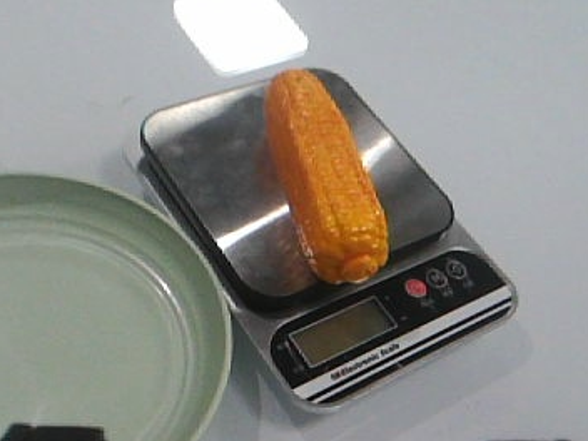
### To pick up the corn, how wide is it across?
approximately 4.1 centimetres

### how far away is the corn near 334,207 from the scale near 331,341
approximately 6.7 centimetres

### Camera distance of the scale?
approximately 40.5 centimetres

